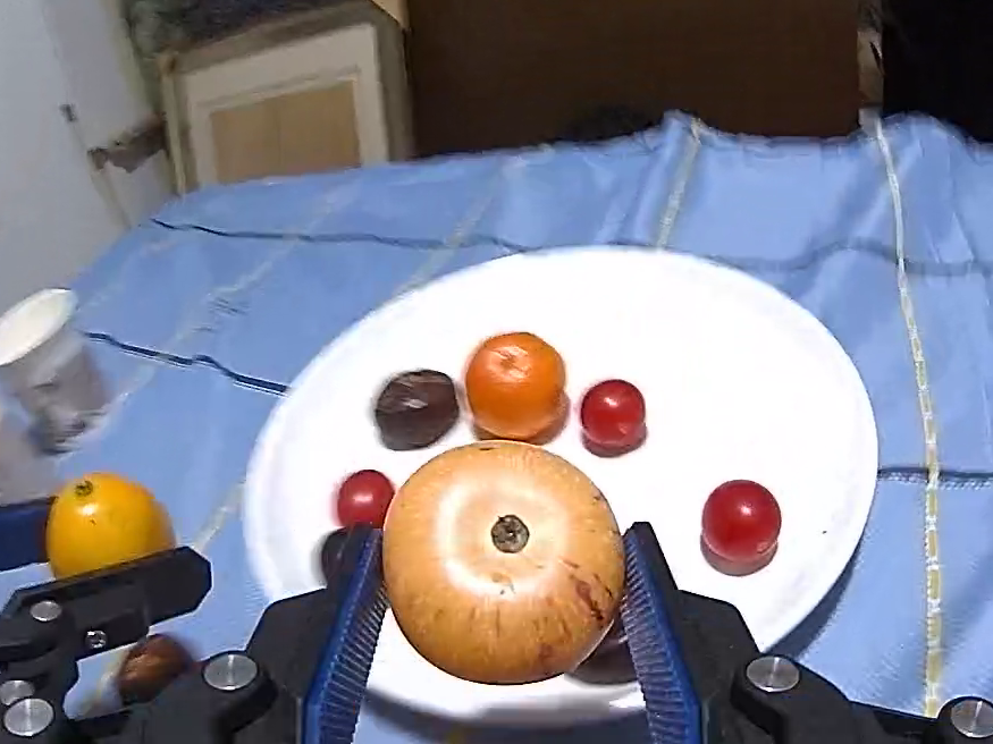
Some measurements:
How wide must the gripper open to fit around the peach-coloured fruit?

1.5 inches.

